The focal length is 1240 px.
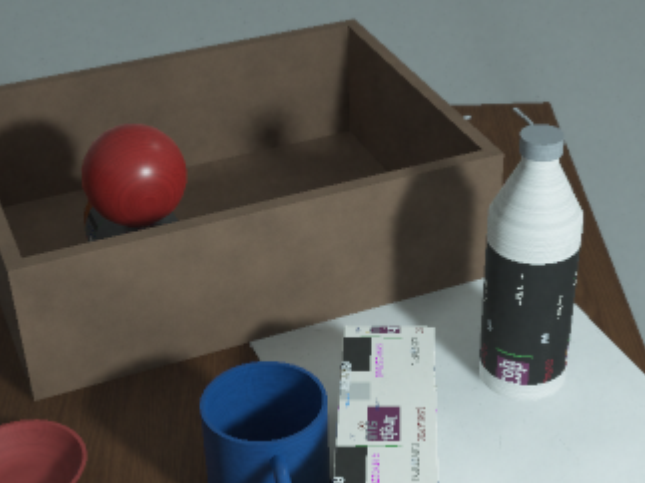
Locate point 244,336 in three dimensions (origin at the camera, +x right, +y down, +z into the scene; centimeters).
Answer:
(-6.2, 7.6, 99.7)

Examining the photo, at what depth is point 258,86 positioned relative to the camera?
122.1 cm

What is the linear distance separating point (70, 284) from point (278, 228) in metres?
0.162

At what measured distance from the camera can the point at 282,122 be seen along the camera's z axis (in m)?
1.253

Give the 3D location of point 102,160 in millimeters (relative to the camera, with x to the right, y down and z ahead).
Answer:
(-168, -62, 957)

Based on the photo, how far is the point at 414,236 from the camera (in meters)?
1.014

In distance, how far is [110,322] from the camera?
0.940 m

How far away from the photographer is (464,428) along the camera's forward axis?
91.0 cm

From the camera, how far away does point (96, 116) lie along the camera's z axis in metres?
1.171

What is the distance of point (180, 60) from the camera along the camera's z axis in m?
1.175

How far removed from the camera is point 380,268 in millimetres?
1017

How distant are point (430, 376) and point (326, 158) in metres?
0.440

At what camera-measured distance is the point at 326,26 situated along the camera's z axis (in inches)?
48.19

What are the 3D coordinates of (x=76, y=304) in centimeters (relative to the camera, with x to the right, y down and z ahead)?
(-18.1, 4.6, 92.0)
